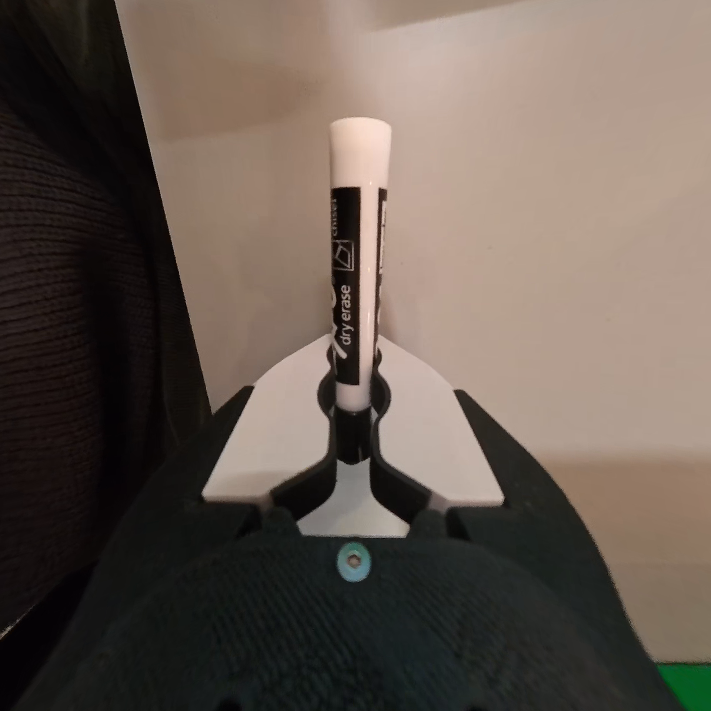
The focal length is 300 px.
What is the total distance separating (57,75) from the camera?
185mm

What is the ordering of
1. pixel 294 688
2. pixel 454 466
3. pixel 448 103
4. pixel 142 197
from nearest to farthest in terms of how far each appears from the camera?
pixel 294 688 < pixel 454 466 < pixel 448 103 < pixel 142 197

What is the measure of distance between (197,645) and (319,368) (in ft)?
0.238

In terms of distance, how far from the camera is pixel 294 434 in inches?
3.11

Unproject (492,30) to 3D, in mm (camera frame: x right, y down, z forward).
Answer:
(59, -139, 128)

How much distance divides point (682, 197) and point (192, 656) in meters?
0.229

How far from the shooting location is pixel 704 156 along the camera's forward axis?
135 millimetres

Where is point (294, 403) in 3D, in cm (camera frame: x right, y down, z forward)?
(-1.8, 1.4, 8.9)

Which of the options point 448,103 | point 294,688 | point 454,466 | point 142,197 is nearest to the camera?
point 294,688

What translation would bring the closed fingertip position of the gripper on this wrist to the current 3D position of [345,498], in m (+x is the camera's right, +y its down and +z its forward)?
(-0.005, 0.090, 0.028)

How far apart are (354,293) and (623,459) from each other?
0.179 m

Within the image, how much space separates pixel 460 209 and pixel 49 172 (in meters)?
0.201

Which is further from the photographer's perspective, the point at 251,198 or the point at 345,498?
the point at 345,498

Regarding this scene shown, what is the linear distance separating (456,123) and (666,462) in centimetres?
20.8

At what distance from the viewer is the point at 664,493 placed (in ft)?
0.546

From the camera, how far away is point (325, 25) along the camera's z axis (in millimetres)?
129

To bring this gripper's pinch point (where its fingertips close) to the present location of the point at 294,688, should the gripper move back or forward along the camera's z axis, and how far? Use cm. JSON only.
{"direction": "back", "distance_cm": 10.8}

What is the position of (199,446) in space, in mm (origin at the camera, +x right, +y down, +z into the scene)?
(-39, 23, 76)

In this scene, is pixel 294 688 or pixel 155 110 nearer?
pixel 294 688

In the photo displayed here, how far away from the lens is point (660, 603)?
0.590ft

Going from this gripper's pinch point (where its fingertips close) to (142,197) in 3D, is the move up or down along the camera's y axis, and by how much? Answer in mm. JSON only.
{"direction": "up", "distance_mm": 82}

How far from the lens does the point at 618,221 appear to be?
0.141 m

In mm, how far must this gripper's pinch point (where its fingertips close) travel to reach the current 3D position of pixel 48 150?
182

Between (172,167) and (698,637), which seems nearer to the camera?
(172,167)

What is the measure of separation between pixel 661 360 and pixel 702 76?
0.125 meters

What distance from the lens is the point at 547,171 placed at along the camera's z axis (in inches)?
5.44

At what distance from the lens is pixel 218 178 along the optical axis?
0.143m
